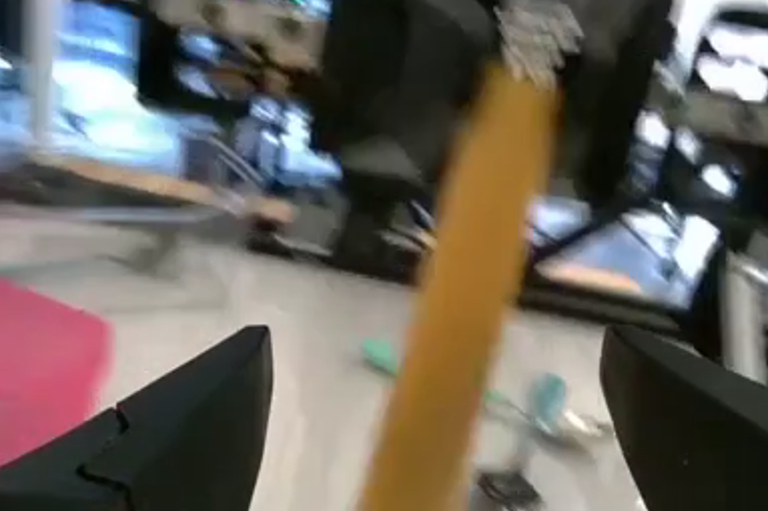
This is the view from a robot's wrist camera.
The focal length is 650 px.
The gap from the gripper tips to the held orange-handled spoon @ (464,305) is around 0.010 meters.
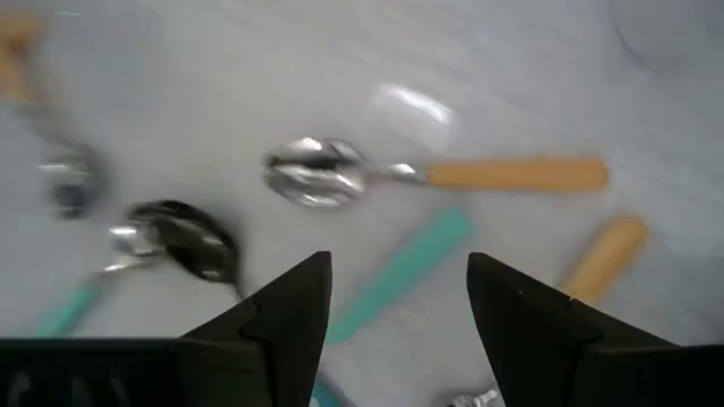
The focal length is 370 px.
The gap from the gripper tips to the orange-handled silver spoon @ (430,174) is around 0.122 meters.
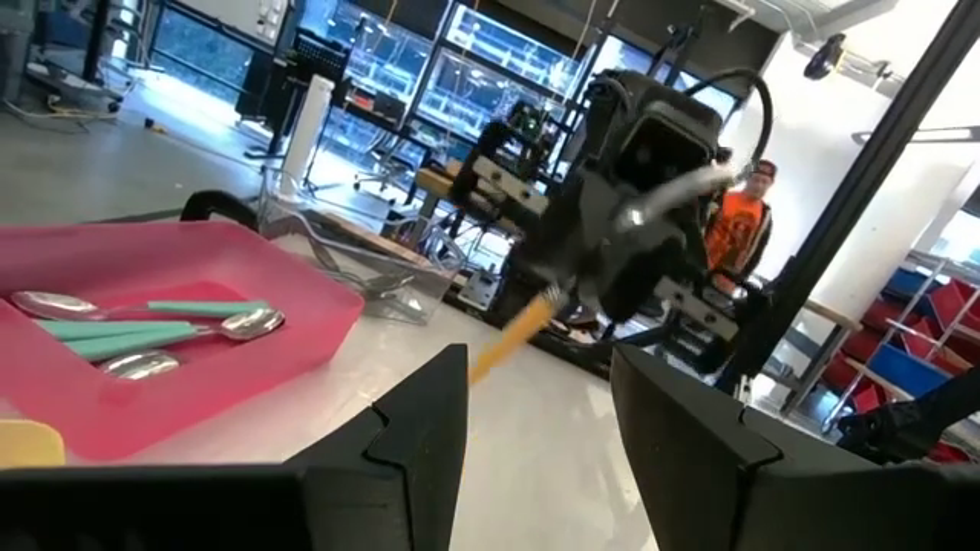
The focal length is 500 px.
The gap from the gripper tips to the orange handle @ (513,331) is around 0.115 meters.
